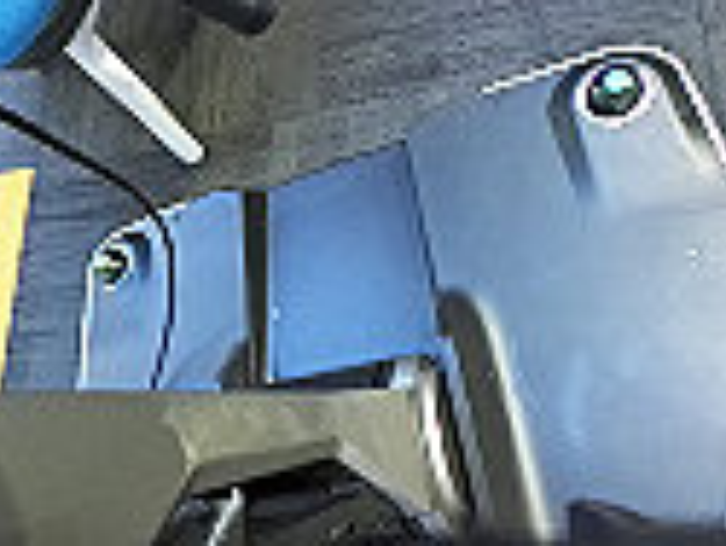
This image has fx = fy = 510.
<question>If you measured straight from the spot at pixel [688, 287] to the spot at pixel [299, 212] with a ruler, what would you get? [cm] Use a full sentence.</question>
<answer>A string stretched from the spot at pixel [688, 287] to the spot at pixel [299, 212] would measure 37.9 centimeters.</answer>
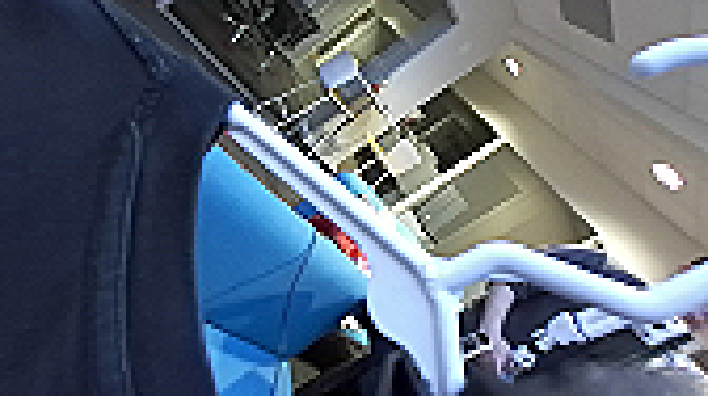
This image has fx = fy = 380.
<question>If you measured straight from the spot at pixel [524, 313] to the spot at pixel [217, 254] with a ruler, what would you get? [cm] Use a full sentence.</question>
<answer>A string stretched from the spot at pixel [524, 313] to the spot at pixel [217, 254] would measure 82.6 centimeters.</answer>
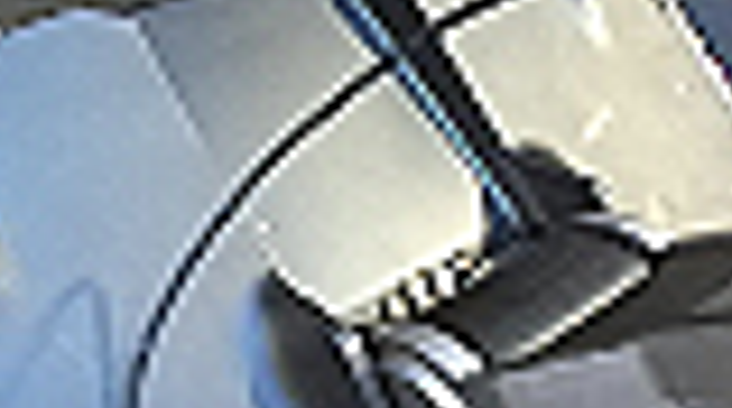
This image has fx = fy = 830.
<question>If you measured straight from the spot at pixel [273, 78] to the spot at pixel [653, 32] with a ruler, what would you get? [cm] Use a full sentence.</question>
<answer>A string stretched from the spot at pixel [273, 78] to the spot at pixel [653, 32] would measure 31.9 centimeters.</answer>
